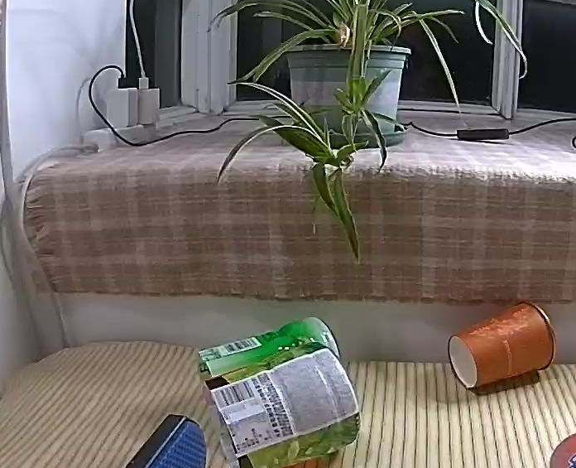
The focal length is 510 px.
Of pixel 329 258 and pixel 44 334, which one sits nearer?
pixel 329 258

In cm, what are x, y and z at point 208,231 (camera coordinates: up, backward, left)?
(0.3, -49.6, 7.8)

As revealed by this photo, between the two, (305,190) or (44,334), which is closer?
(305,190)

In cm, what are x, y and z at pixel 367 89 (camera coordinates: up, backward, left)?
(12.6, -42.6, -6.5)

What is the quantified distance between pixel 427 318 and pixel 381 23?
1.089ft

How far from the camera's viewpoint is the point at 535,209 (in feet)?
1.42

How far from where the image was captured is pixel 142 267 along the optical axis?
1.708 ft

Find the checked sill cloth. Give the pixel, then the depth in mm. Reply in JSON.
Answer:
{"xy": [453, 219], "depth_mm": 450}

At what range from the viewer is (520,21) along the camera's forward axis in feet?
3.43

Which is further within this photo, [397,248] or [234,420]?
[397,248]

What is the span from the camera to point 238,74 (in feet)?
4.05

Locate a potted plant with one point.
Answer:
(344, 79)

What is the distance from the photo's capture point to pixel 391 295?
0.48 m

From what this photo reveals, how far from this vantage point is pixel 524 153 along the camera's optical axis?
0.53 metres

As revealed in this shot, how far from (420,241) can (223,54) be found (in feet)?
2.92

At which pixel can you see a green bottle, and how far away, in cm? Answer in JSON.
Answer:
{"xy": [278, 410], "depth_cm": 32.4}

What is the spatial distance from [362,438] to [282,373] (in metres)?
0.10

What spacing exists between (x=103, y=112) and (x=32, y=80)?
152 mm

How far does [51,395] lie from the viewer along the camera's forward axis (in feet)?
1.50

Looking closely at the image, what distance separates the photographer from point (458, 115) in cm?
109.7
